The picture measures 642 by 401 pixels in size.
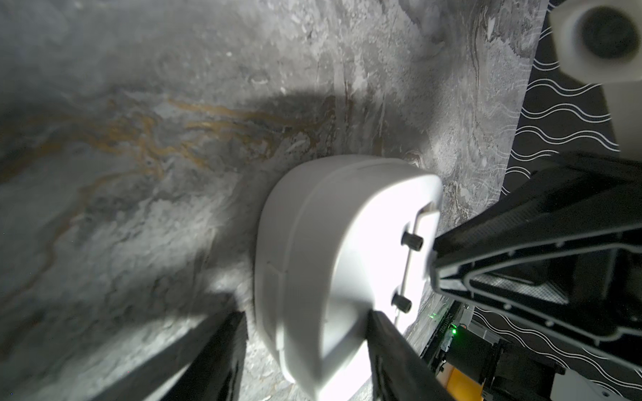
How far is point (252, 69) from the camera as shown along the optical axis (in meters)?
0.073

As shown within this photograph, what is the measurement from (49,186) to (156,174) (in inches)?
0.79

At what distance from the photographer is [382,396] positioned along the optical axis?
0.081 m

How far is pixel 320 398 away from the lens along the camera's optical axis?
0.265ft

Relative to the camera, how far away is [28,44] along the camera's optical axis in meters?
0.041

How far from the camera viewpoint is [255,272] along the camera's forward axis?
0.305 ft

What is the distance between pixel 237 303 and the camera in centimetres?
9.3

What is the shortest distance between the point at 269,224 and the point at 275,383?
0.295 feet

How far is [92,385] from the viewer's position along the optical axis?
0.064m

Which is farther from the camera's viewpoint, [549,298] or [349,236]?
[549,298]

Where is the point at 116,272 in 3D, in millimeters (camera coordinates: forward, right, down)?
(61, -54, 18)

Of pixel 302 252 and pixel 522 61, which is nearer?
pixel 302 252

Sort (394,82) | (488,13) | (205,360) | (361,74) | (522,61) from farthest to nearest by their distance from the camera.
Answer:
(522,61)
(488,13)
(394,82)
(361,74)
(205,360)

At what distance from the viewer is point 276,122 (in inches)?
3.30

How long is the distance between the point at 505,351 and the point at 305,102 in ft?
1.647

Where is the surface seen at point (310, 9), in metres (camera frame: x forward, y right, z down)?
(0.081, -0.004, -0.062)

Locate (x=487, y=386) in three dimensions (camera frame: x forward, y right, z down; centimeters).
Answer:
(39.4, 25.4, 26.7)

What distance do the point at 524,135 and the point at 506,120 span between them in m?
0.211

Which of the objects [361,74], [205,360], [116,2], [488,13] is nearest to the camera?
[116,2]

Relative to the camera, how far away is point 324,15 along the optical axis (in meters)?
0.086

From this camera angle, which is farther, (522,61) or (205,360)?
(522,61)

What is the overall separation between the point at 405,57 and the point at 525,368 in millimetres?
471

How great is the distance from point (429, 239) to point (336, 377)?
0.073 metres
